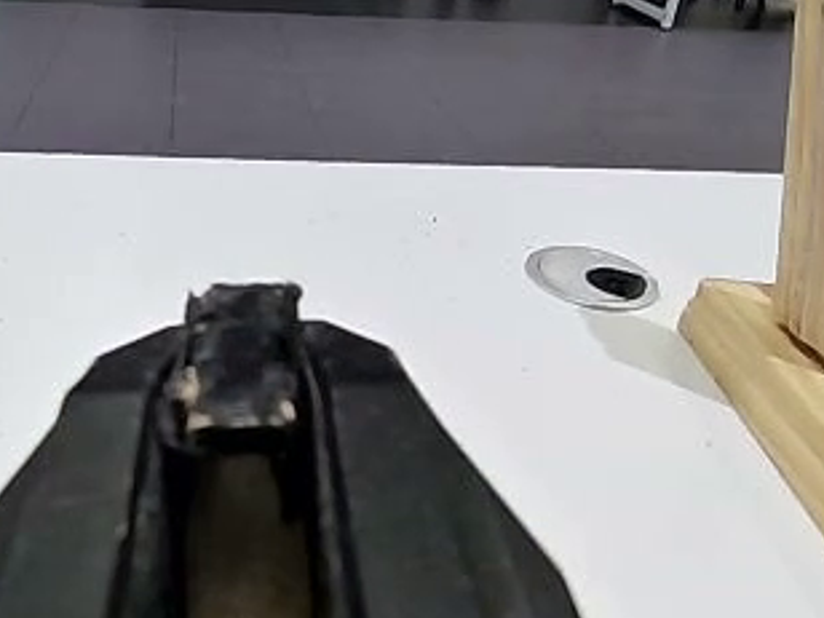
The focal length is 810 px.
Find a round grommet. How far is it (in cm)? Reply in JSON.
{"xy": [584, 276], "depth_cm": 37.9}
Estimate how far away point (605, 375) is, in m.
0.31
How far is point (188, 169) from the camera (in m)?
0.46
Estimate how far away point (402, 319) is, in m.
0.34
